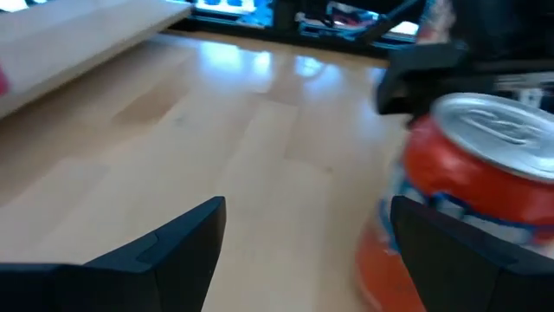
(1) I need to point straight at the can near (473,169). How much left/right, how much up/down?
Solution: Right: 2.3 in; up: 0.7 in.
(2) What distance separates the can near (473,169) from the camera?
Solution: ~3.9 in.
